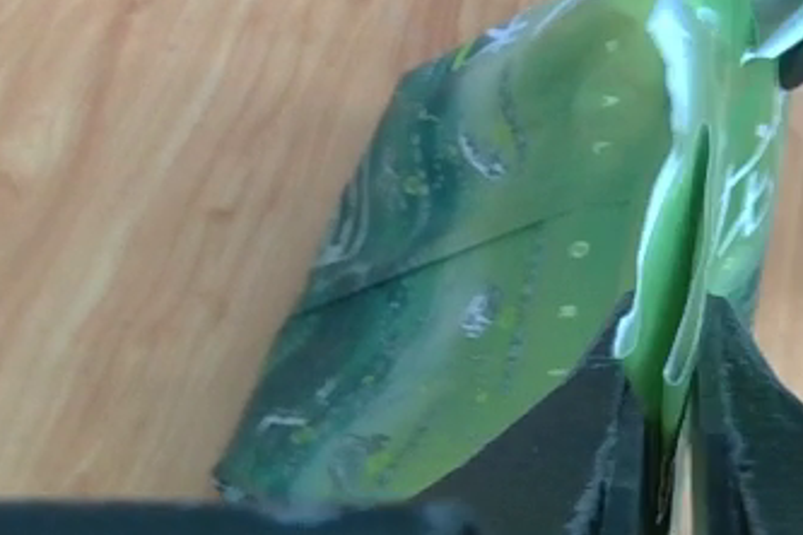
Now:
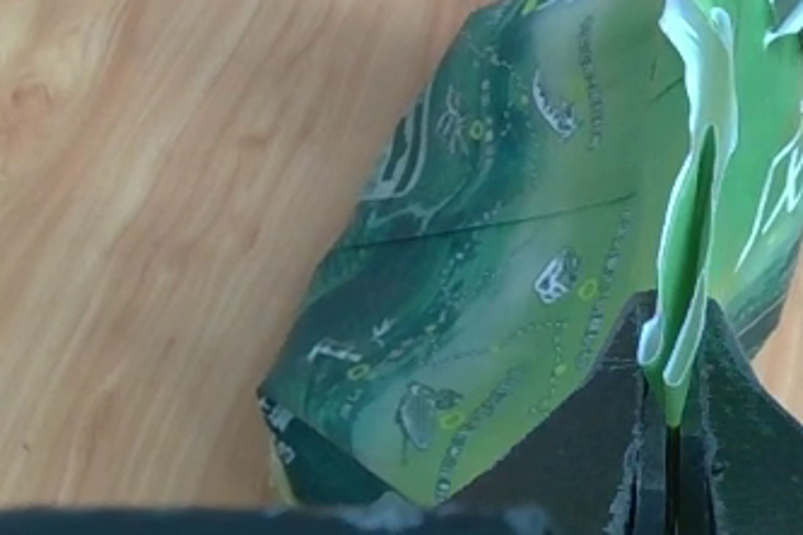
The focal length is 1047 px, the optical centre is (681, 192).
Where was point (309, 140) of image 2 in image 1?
[275, 210]
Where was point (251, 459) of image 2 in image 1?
hidden
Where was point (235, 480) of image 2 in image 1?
out of view
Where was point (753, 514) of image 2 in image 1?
on the gripper
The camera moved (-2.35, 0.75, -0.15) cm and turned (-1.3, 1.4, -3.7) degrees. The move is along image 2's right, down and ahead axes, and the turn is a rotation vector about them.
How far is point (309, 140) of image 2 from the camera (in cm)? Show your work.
Same point in image 1: (275, 210)
Lens distortion: small
Corrected for the turn = (275, 210) rotated by (1.3, -1.4, 3.7) degrees = (246, 159)
Shift in x = 246 - 309 = -63 px
Pixels from centre = 246 - 681 = -435 px
Depth = (focal length × move right - pixels from centre × move ahead) / shift = (1047 × (-2.35) - (-435) × (-0.15)) / (-63) = (-2460.45 - 65.25) / (-63) = -2525.7 / (-63) = 40.1 cm
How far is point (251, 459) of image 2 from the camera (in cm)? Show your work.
Same point in image 1: hidden, so can't triangulate
Depth by eye ≈ 35.2 cm
